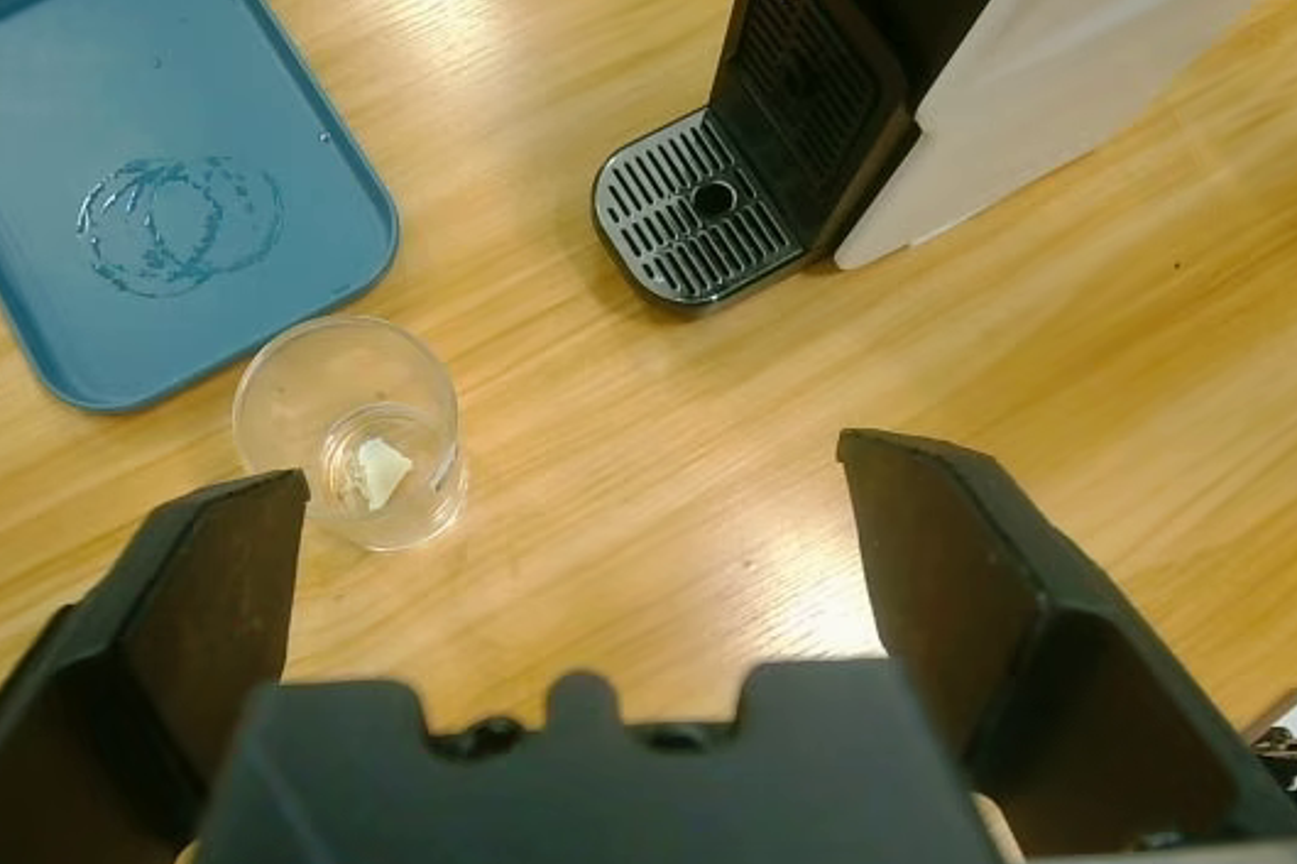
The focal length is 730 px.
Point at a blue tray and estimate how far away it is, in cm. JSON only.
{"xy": [162, 192], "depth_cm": 33.5}
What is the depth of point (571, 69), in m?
0.36
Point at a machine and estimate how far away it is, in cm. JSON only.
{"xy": [928, 50], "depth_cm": 21.9}
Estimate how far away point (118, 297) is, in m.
0.33
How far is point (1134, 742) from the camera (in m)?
0.07
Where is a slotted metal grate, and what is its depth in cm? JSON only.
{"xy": [683, 211], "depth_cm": 32.5}
